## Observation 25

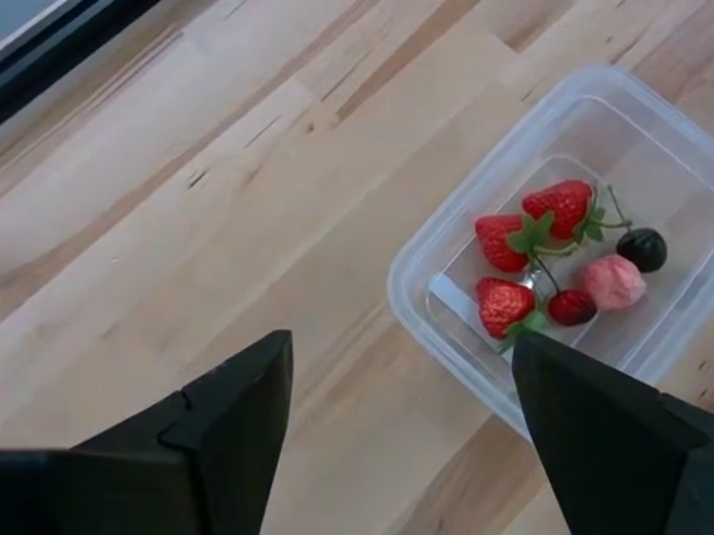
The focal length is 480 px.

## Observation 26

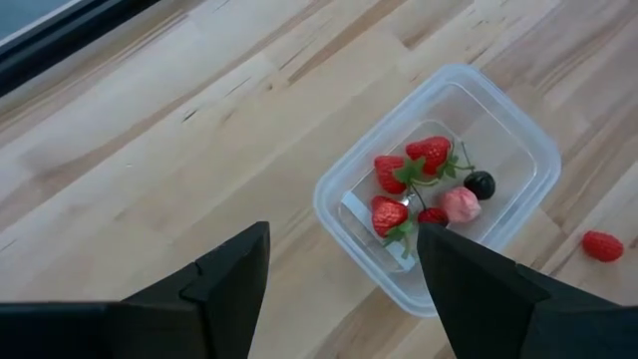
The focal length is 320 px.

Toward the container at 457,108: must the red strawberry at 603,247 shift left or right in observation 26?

left

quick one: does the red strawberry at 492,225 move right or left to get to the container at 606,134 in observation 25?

right

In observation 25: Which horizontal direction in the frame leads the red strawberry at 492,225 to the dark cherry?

right

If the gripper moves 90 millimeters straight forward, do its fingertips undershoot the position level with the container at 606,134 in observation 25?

yes

